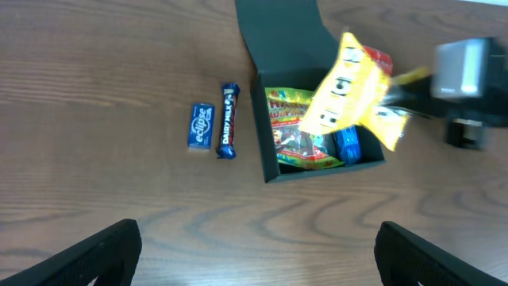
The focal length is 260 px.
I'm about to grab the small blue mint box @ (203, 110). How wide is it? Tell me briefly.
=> The small blue mint box @ (203, 110): about 4 centimetres.
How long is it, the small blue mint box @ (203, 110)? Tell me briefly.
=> About 8 centimetres.
